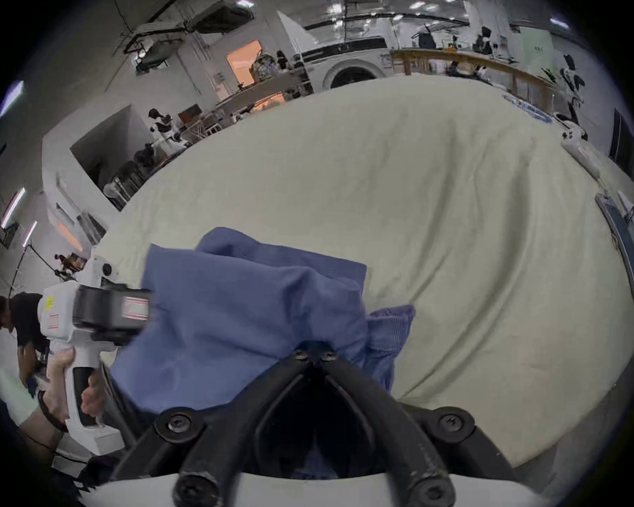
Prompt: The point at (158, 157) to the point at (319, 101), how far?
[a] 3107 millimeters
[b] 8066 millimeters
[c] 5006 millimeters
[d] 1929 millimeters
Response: [c]

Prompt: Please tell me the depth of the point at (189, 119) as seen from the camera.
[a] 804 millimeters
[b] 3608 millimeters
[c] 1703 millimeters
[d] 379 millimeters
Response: [b]

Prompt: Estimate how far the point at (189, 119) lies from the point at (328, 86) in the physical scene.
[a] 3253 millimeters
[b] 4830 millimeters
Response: [b]

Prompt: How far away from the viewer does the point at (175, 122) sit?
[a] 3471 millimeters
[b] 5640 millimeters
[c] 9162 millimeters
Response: [a]

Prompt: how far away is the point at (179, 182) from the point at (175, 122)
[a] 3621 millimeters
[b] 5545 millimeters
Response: [b]

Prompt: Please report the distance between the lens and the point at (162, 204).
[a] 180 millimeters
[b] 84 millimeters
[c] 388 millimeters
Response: [c]

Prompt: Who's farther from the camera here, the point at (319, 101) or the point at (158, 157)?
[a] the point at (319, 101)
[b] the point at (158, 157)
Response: [b]

